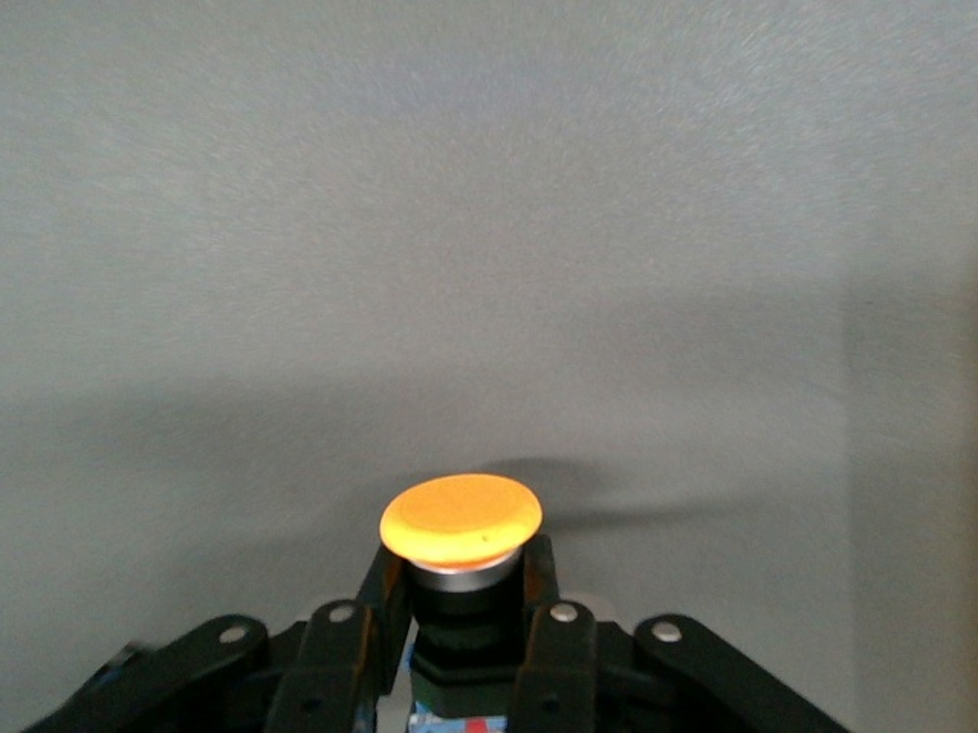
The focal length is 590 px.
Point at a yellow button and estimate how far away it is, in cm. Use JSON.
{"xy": [463, 519], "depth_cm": 14.1}
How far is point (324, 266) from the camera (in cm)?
17.4
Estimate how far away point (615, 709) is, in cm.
10.6
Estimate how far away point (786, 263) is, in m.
0.169
